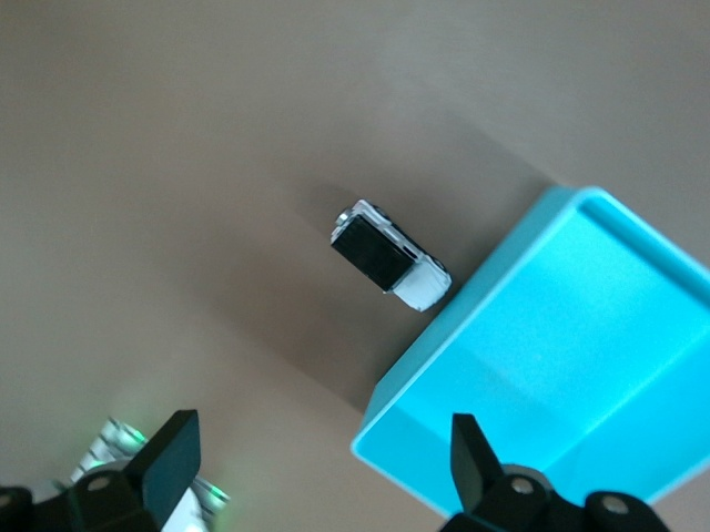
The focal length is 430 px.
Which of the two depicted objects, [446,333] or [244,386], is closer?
[446,333]

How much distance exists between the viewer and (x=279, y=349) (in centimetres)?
51.5

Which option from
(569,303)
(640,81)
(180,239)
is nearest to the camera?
(640,81)

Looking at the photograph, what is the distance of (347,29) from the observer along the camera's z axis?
15.61 inches

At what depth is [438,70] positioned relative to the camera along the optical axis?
0.40 metres

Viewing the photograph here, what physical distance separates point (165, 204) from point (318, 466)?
379mm

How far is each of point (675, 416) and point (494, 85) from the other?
1.171ft

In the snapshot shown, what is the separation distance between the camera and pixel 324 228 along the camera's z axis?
0.46m

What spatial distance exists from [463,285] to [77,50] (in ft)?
1.55

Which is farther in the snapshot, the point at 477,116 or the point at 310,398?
the point at 310,398

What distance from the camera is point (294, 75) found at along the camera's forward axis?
1.367 feet

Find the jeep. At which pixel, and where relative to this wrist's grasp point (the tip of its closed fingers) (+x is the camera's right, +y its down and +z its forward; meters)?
(392, 256), offset (0.043, -0.070, 0.235)

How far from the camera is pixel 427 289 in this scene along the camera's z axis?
1.371 feet

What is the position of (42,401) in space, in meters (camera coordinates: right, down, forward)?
(-0.448, 0.191, 0.605)

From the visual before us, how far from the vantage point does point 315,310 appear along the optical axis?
19.36 inches

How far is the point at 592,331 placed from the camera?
44.6cm

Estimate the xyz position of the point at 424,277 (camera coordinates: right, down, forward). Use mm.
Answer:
(64, 9, 412)

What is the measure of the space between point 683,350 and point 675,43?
293mm

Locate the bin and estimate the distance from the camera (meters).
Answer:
(576, 356), 0.457 meters
